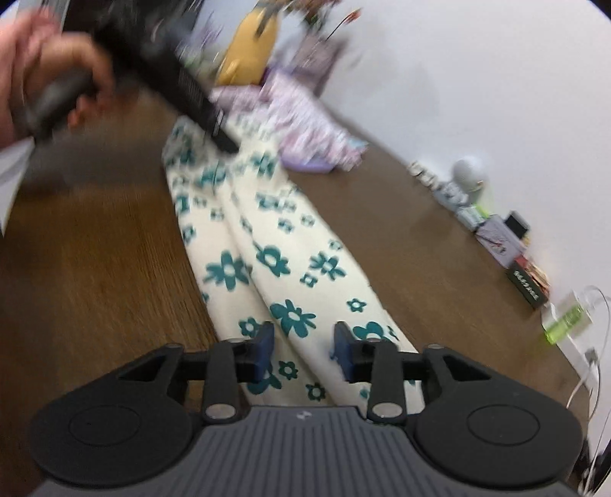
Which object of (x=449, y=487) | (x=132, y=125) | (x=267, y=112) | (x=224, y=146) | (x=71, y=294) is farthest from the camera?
(x=267, y=112)

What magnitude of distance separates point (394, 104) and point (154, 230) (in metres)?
0.741

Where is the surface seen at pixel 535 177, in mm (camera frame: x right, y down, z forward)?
(493, -178, 452)

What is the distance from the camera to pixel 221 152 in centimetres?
27.1

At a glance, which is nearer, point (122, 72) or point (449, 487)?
point (449, 487)

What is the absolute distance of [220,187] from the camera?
0.863ft

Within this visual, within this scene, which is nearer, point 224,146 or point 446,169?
point 224,146

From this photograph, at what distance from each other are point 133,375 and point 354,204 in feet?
1.209

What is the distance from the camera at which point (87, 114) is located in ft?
0.552

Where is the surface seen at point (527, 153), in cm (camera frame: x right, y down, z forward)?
(48.2, -23.1, 45.6)

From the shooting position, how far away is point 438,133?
0.626 meters

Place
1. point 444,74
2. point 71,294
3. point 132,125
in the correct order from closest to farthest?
point 71,294, point 132,125, point 444,74

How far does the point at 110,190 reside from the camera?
236 mm

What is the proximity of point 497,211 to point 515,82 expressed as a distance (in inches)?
12.66

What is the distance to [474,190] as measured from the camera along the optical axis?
54.4 cm

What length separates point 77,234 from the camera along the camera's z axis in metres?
0.186

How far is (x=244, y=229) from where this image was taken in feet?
0.761

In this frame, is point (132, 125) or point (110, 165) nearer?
point (110, 165)

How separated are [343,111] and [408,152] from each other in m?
0.288

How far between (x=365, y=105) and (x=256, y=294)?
80.1 centimetres

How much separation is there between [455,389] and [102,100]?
11.37 inches

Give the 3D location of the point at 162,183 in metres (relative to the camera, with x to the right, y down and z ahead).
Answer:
(-0.154, -0.082, 0.274)

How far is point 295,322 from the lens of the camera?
16.5 cm
